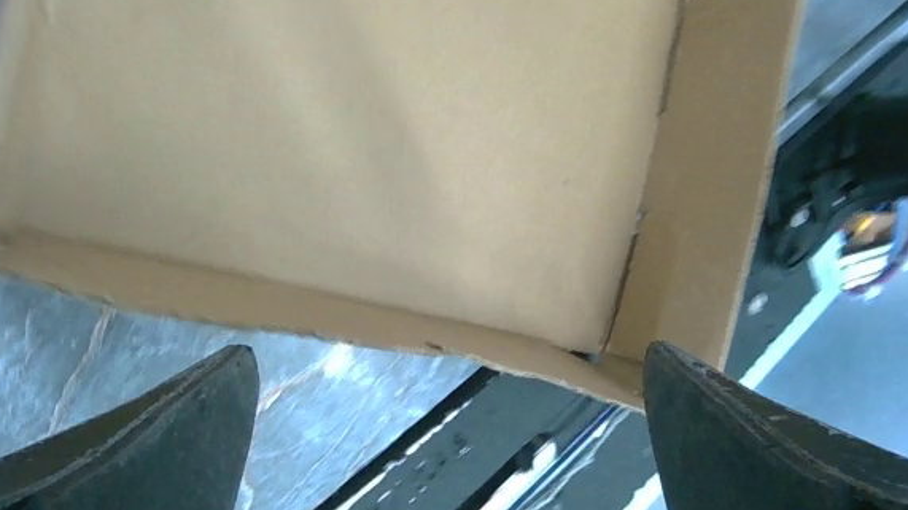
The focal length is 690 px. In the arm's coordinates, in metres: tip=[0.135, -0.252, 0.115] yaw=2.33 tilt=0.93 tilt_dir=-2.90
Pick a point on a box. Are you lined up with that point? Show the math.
Box: at (377, 115)
Spot straight below the gripper: (297, 303)
Error right in the image ~ 0.039 m
Error up in the image ~ 0.065 m
Image right, in the arm's axes = (cos(yaw), sin(yaw)) = (cos(2.33), sin(2.33)) = (-0.688, 0.725)
Image up, in the arm's axes = (-sin(yaw), cos(yaw)) = (-0.725, -0.688)
Move = error right * image right + error up * image up = 0.039 * (-0.688, 0.725) + 0.065 * (-0.725, -0.688) = (-0.074, -0.016) m
Goal = tip + move = (0.135, -0.252) + (-0.074, -0.016) = (0.061, -0.268) m
Length of the move = sqrt((-0.074)**2 + (-0.016)**2) = 0.076 m
Lined up (within 0.02 m)? 0.076 >= 0.02, so no
